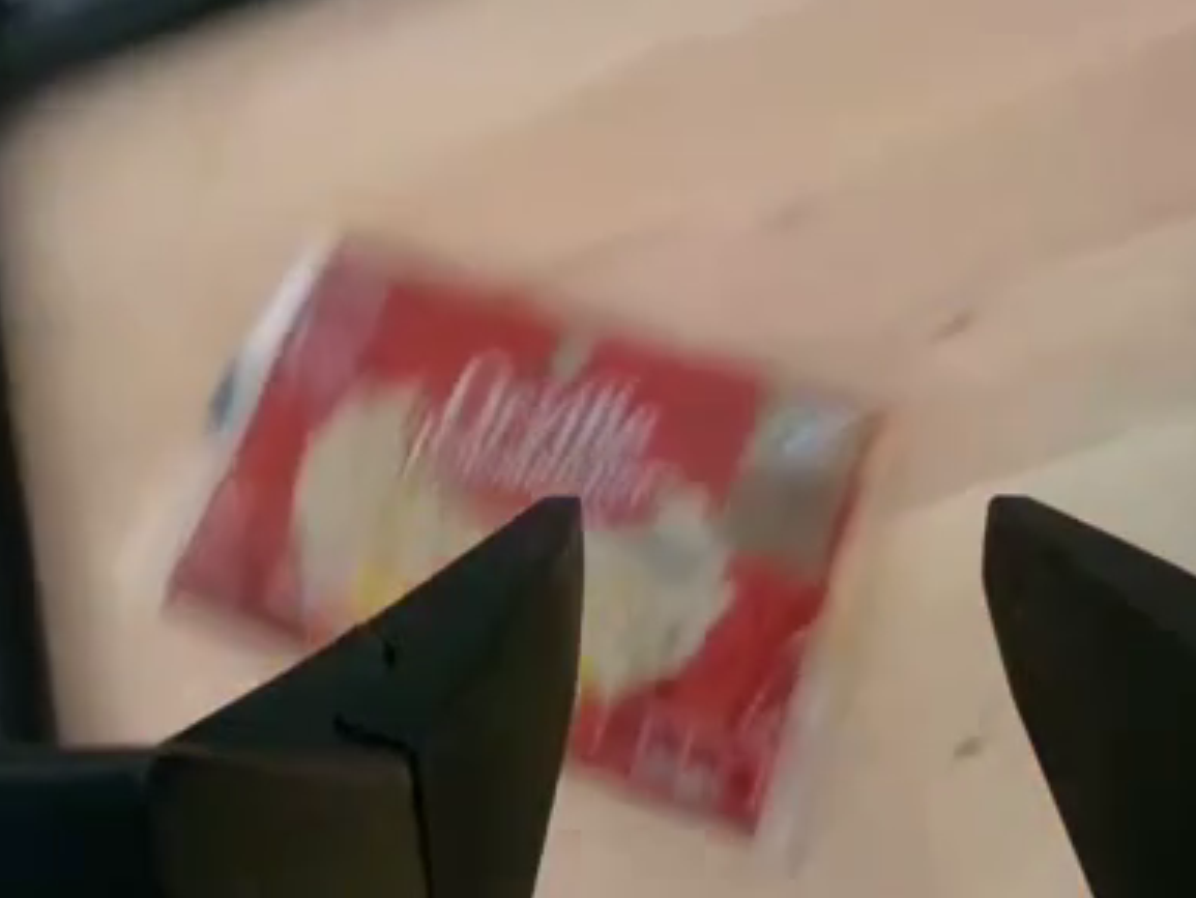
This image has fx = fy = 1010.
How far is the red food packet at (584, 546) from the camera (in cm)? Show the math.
True size ≈ 16.4 cm
Endpoints: (218, 428), (815, 621)
Size in the image = sqrt((815 - 218)^2 + (621 - 428)^2) = 627 px
Depth = focal length * true size / size in the image = 1010 * 16.4 / 627 = 26.4 cm
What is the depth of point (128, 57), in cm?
30.7
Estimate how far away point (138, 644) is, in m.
0.265
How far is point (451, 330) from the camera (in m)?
0.258
